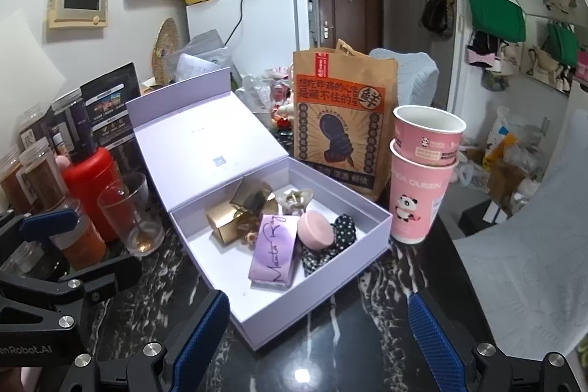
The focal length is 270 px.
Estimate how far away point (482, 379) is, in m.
0.061
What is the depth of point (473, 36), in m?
1.337
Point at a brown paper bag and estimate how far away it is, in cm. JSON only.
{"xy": [345, 91], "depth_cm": 35.1}
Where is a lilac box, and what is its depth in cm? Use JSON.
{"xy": [199, 139], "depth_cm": 42.3}
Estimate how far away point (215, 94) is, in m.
0.490
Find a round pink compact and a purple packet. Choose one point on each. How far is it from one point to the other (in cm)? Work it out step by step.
Round pink compact: pixel (316, 232), depth ≈ 31.9 cm
Purple packet: pixel (275, 260), depth ≈ 31.9 cm
Gap across the image ≈ 6.0 cm
Depth gap = 31.9 − 31.9 = 0.0 cm
Distance = √(gap across the image² + depth gap²) = √(6.0² + 0.0²) = 6.0 cm
